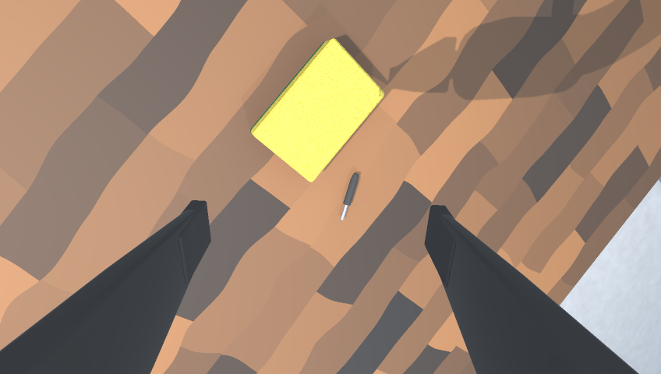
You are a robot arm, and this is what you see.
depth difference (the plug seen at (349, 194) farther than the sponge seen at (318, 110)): 54 mm
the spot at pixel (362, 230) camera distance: 399 mm
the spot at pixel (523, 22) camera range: 397 mm
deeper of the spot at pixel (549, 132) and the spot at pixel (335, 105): the spot at pixel (549, 132)
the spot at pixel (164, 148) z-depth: 310 mm
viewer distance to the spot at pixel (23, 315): 308 mm
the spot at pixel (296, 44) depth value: 324 mm
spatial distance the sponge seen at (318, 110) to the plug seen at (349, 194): 99 mm
